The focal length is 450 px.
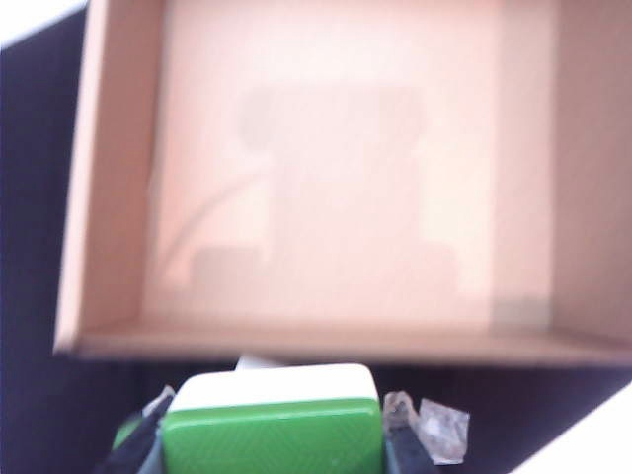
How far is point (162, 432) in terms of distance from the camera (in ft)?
0.270

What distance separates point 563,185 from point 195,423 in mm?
195

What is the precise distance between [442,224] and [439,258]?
16 millimetres

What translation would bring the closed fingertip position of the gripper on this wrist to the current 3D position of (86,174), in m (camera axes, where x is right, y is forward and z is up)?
(-0.066, 0.048, 0.058)

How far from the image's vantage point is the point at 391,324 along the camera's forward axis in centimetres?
20.7

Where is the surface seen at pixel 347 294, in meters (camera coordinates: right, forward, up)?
(0.010, 0.206, -0.026)

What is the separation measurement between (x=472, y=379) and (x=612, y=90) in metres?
0.139

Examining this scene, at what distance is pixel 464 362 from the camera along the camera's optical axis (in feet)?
0.687

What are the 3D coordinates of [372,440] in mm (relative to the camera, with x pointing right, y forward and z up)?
(9, 87, -39)

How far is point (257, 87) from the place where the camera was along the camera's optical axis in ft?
0.685

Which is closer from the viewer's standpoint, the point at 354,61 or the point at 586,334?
the point at 586,334

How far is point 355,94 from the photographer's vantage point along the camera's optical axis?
21.3 centimetres

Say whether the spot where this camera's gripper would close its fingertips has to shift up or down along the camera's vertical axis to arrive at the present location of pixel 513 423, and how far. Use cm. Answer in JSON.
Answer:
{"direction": "down", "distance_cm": 4.8}

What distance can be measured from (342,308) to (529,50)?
158 mm

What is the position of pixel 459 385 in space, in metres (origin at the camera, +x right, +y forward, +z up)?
(0.063, 0.209, -0.068)

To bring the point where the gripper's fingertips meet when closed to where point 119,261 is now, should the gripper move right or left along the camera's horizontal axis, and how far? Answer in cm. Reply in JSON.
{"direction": "left", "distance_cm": 7.0}

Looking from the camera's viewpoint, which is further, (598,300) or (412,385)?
(412,385)

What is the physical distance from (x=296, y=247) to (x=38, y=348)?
11.9 centimetres

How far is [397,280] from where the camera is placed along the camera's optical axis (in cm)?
20.9

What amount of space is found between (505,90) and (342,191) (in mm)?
95

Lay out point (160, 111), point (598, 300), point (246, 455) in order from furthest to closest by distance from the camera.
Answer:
1. point (160, 111)
2. point (598, 300)
3. point (246, 455)

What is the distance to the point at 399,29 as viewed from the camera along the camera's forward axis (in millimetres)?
217

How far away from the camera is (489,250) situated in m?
0.214

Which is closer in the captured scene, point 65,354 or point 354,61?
point 65,354

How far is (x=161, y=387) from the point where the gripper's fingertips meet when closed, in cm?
12.3

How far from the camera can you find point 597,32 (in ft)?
0.659

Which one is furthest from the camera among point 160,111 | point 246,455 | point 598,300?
point 160,111
